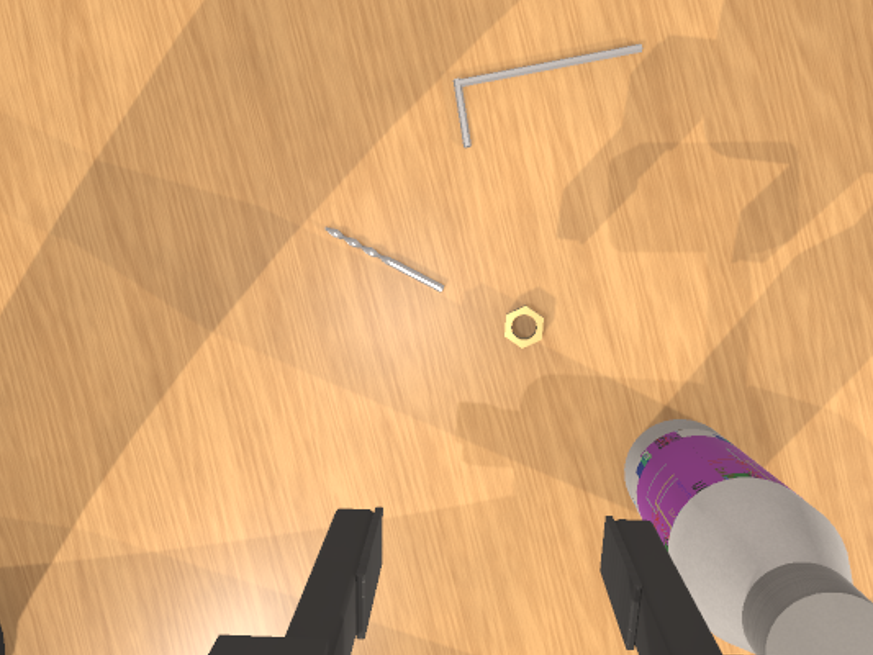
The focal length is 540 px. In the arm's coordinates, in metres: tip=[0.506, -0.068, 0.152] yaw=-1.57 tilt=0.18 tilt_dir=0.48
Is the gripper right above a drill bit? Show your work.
Drill bit: at (389, 261)
Where the gripper would land: (499, 436)
Error right in the picture ≈ -0.053 m
Error up in the picture ≈ 0.077 m
Picture right, in the arm's axes = (cos(yaw), sin(yaw)) = (cos(-1.57), sin(-1.57)) = (0.001, -1.000)
Picture up, in the arm's axes = (-sin(yaw), cos(yaw)) = (1.000, 0.001)
Move = error right × picture right + error up × picture up = -0.053 × (0.001, -1.000) + 0.077 × (1.000, 0.001) = (0.077, 0.053) m
New position = tip + move = (0.506, -0.068) + (0.077, 0.053) = (0.583, -0.015) m
Distance to move = √(0.077² + 0.053²) = 0.093 m
Lined up (within 0.02 m)? 0.093 ≥ 0.02, so no
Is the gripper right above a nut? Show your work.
Nut: at (531, 338)
Where the gripper would land: (499, 436)
Error right in the picture ≈ 0.012 m
Error up in the picture ≈ 0.046 m
Picture right, in the arm's axes = (cos(yaw), sin(yaw)) = (cos(-1.57), sin(-1.57)) = (0.001, -1.000)
Picture up, in the arm's axes = (-sin(yaw), cos(yaw)) = (1.000, 0.001)
Move = error right × picture right + error up × picture up = 0.012 × (0.001, -1.000) + 0.046 × (1.000, 0.001) = (0.046, -0.012) m
New position = tip + move = (0.506, -0.068) + (0.046, -0.012) = (0.552, -0.080) m
Distance to move = √(0.046² + (-0.012)²) = 0.048 m
Lined up (within 0.02 m)? 0.048 ≥ 0.02, so no
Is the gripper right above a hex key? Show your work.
Hex key: at (528, 71)
Where the gripper would land: (499, 436)
Error right in the picture ≈ 0.006 m
Error up in the picture ≈ 0.160 m
Picture right, in the arm's axes = (cos(yaw), sin(yaw)) = (cos(-1.57), sin(-1.57)) = (0.001, -1.000)
Picture up, in the arm's axes = (-sin(yaw), cos(yaw)) = (1.000, 0.001)
Move = error right × picture right + error up × picture up = 0.006 × (0.001, -1.000) + 0.160 × (1.000, 0.001) = (0.160, -0.006) m
New position = tip + move = (0.506, -0.068) + (0.160, -0.006) = (0.666, -0.074) m
Distance to move = √(0.160² + (-0.006)²) = 0.160 m
Lined up (within 0.02 m)? 0.160 ≥ 0.02, so no
